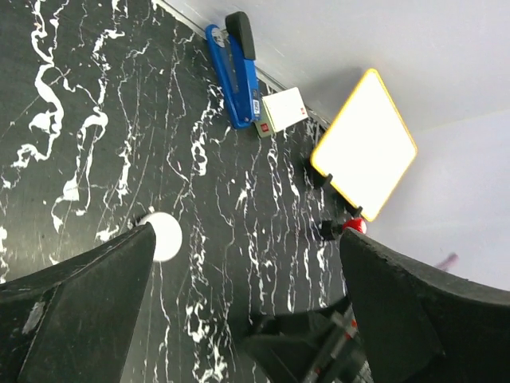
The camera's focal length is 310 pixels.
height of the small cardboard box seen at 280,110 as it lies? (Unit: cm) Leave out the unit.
3.9
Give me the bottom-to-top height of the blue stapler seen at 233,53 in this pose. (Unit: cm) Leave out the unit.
5.7
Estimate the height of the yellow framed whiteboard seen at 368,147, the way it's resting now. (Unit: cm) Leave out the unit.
13.5
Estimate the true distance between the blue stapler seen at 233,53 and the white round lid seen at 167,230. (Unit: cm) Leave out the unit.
26.3
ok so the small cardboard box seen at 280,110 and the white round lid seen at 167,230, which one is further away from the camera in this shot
small cardboard box
